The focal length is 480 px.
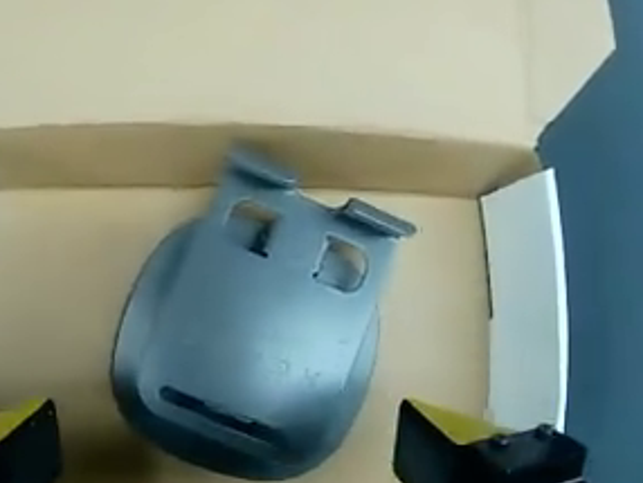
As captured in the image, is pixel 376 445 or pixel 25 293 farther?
pixel 376 445

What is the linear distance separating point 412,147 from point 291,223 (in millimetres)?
45

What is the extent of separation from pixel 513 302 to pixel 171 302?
0.388ft

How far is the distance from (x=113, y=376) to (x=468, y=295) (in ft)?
0.427

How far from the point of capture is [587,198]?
200mm

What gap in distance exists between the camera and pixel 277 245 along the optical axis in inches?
5.73

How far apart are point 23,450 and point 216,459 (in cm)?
6.9

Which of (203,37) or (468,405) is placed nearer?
(203,37)

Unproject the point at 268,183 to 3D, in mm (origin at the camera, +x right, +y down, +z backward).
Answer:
(-16, -18, -145)

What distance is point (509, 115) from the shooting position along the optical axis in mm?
148

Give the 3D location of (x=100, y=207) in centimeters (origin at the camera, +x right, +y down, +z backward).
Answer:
(-7.5, -1.2, -14.9)

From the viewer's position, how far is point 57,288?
0.464 ft

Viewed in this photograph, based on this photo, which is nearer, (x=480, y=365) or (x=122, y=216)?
(x=122, y=216)

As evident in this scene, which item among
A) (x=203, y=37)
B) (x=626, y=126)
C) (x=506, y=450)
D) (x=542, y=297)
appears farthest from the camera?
(x=626, y=126)

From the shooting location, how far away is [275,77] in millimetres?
129

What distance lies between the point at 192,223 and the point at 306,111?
0.054 m

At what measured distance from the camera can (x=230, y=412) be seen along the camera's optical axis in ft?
0.440

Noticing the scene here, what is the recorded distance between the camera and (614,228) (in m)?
0.202

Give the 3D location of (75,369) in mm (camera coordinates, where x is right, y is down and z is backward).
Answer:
(-81, 44, -139)

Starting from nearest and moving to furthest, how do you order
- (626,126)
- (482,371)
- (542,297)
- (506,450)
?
1. (506,450)
2. (542,297)
3. (482,371)
4. (626,126)

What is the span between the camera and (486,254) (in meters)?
0.178

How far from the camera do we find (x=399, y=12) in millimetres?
134
